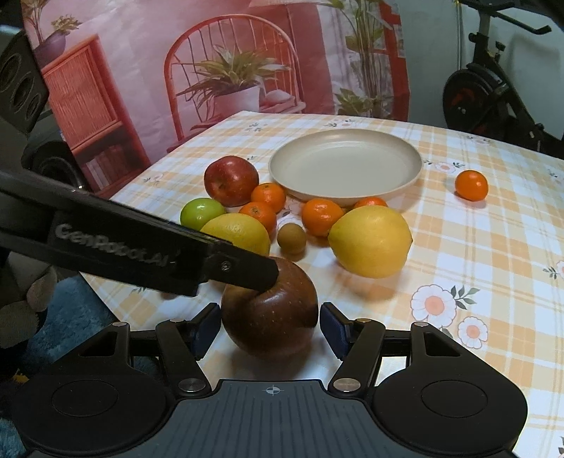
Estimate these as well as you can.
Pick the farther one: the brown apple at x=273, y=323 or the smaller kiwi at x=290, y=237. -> The smaller kiwi
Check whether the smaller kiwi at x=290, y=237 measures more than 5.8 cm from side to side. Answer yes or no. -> No
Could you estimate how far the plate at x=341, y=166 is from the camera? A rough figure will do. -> 13 in
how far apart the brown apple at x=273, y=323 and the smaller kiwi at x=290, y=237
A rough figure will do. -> 5 in
